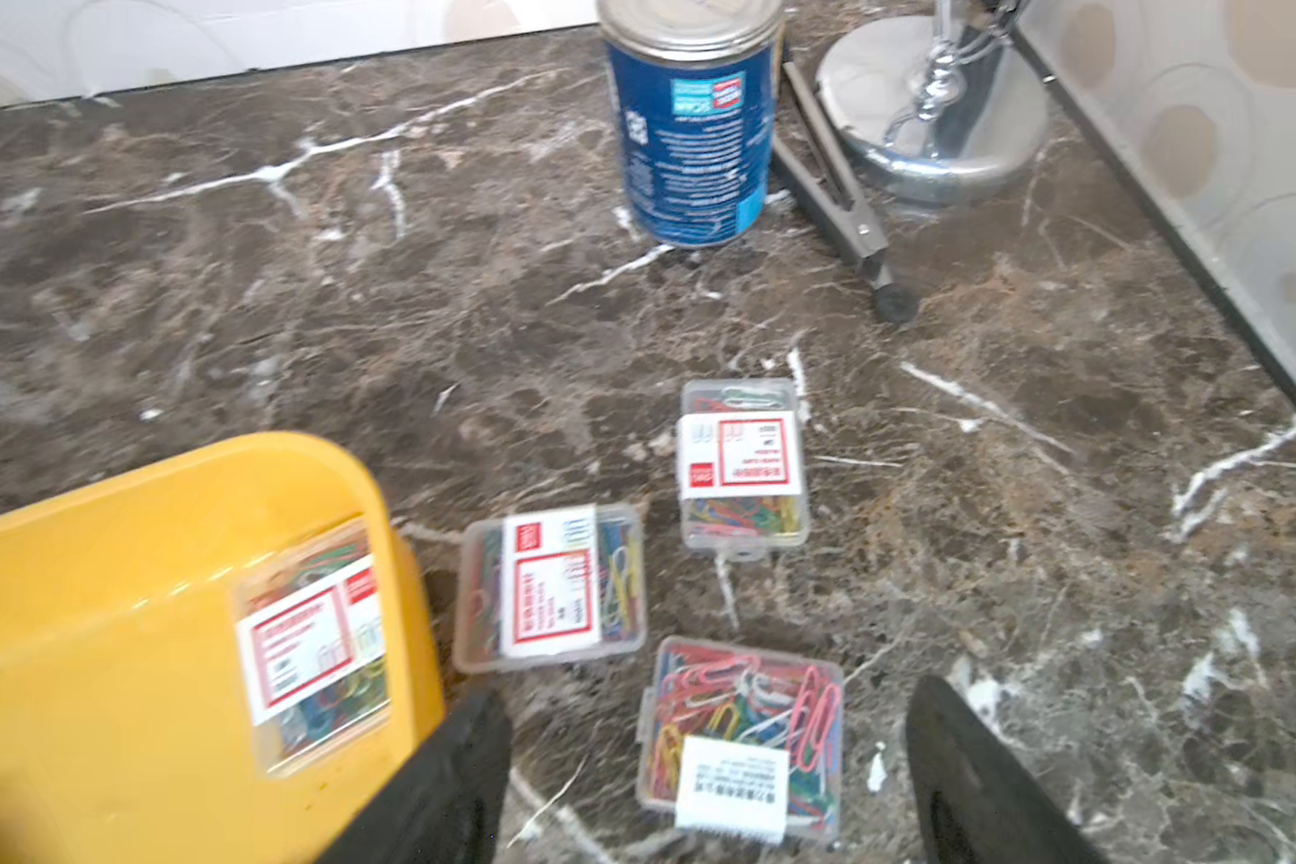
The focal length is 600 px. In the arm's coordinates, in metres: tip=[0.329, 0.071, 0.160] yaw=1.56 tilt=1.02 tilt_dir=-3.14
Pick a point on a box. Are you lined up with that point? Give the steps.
Box: at (740, 731)
Where the gripper would land, going straight down: (720, 748)
Gap right in the picture ~ 0.007 m
Gap up in the picture ~ 0.005 m
Picture right, in the arm's axes = (cos(yaw), sin(yaw)) = (cos(1.56), sin(1.56)) = (0.011, 1.000)
Picture up, in the arm's axes = (-sin(yaw), cos(yaw)) = (-1.000, 0.011)
Move = gap right * picture right + gap up * picture up = 0.007 * (0.011, 1.000) + 0.005 * (-1.000, 0.011) = (-0.005, 0.007) m
Goal = tip + move = (0.329, 0.071) + (-0.005, 0.007) = (0.324, 0.078) m
Length of the move = sqrt((-0.005)**2 + 0.007**2) = 0.009 m
Lined up (within 0.02 m)? 0.009 < 0.02, so yes
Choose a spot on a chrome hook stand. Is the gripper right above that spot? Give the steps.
Chrome hook stand: at (930, 119)
Where the gripper would land, going straight down: (720, 748)
Gap right in the picture ~ 0.128 m
Gap up in the picture ~ 0.306 m
Picture right, in the arm's axes = (cos(yaw), sin(yaw)) = (cos(1.56), sin(1.56)) = (0.011, 1.000)
Picture up, in the arm's axes = (-sin(yaw), cos(yaw)) = (-1.000, 0.011)
Move = gap right * picture right + gap up * picture up = 0.128 * (0.011, 1.000) + 0.306 * (-1.000, 0.011) = (-0.305, 0.131) m
Goal = tip + move = (0.329, 0.071) + (-0.305, 0.131) = (0.024, 0.202) m
Length of the move = sqrt((-0.305)**2 + 0.131**2) = 0.332 m
Lined up (within 0.02 m)? 0.332 >= 0.02, so no
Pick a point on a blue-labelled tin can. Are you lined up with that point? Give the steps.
Blue-labelled tin can: at (694, 89)
Where the gripper would land, going straight down: (720, 748)
Gap right in the picture ~ -0.009 m
Gap up in the picture ~ 0.224 m
Picture right, in the arm's axes = (cos(yaw), sin(yaw)) = (cos(1.56), sin(1.56)) = (0.011, 1.000)
Picture up, in the arm's axes = (-sin(yaw), cos(yaw)) = (-1.000, 0.011)
Move = gap right * picture right + gap up * picture up = -0.009 * (0.011, 1.000) + 0.224 * (-1.000, 0.011) = (-0.224, -0.007) m
Goal = tip + move = (0.329, 0.071) + (-0.224, -0.007) = (0.105, 0.064) m
Length of the move = sqrt((-0.224)**2 + (-0.007)**2) = 0.224 m
Lined up (within 0.02 m)? 0.224 >= 0.02, so no
